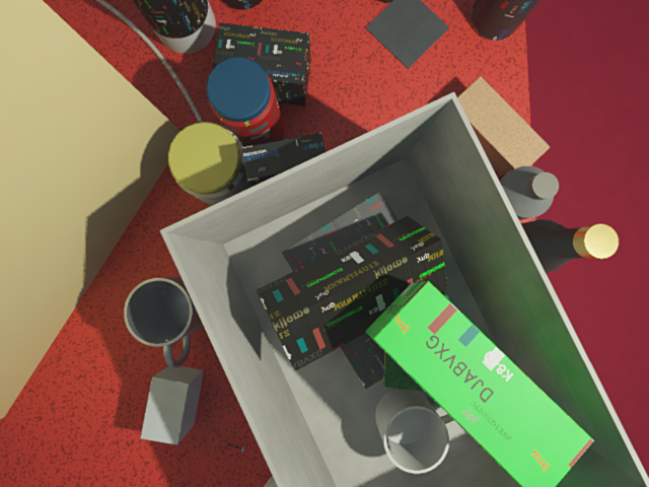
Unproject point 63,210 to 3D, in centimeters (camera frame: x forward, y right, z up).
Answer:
(44.2, -28.2, 3.6)

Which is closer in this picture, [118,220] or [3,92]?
[3,92]

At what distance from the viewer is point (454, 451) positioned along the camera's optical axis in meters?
0.55

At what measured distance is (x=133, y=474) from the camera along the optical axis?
22.65 inches

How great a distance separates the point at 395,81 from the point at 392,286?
333 mm

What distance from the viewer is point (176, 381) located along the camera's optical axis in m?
0.52

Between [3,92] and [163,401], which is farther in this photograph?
[163,401]

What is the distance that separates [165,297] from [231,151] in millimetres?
246

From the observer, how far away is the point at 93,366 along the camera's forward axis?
582 mm

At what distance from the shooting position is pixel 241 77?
448mm

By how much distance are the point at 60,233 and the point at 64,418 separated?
0.29 meters

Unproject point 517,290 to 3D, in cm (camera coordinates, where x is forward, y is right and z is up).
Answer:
(43.6, 20.6, -5.0)

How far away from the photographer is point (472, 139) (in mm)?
381

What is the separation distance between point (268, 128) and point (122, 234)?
27.3cm

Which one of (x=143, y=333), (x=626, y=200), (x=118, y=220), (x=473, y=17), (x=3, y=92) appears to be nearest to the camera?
(x=3, y=92)

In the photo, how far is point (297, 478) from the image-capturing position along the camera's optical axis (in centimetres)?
41.4

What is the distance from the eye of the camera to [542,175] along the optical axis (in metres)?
0.47
